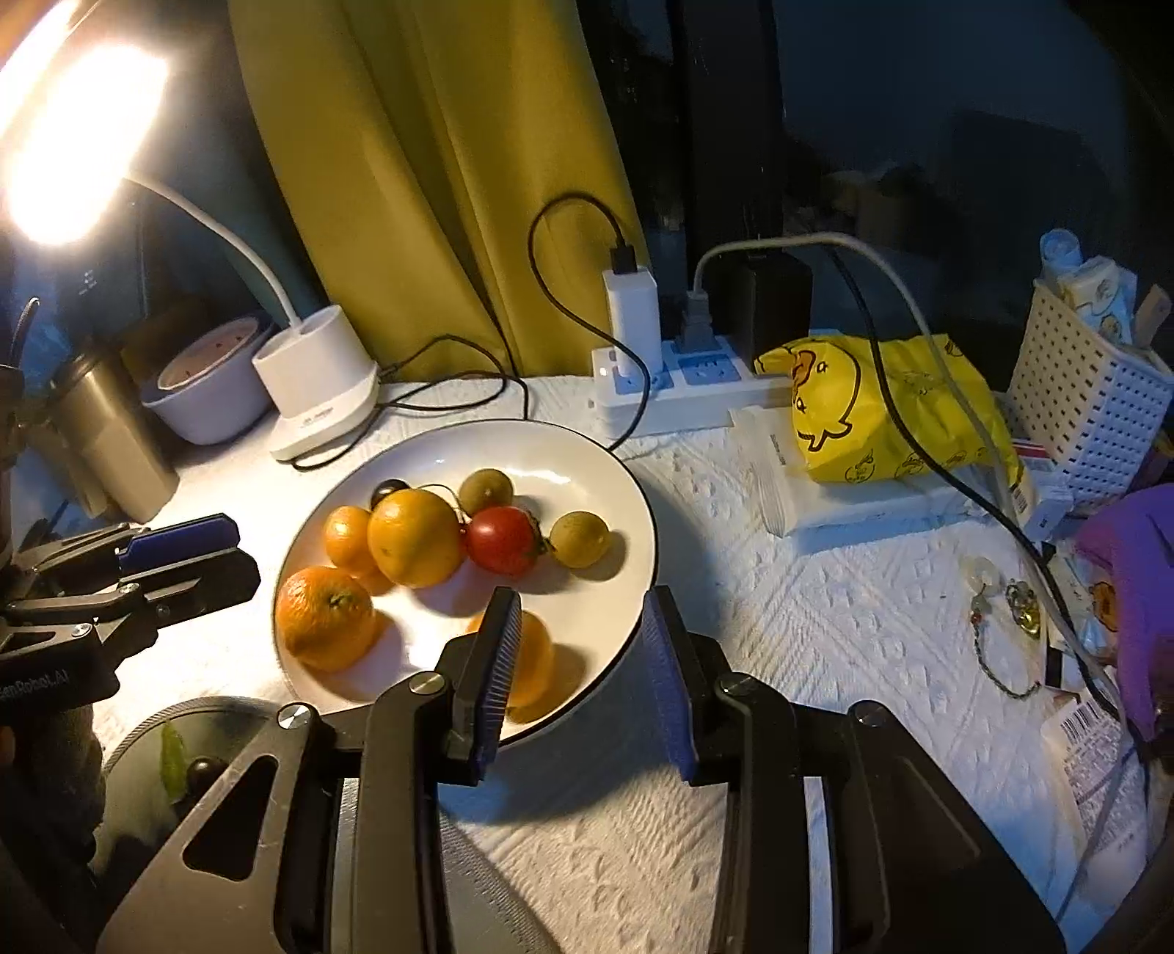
The small orange at pixel <328, 624> sits, compared with the white plate at pixel <560, 472>, to the left in the photo.
The vertical direction in the picture that takes the small orange at pixel <328, 624> to the white plate at pixel <560, 472> is up.
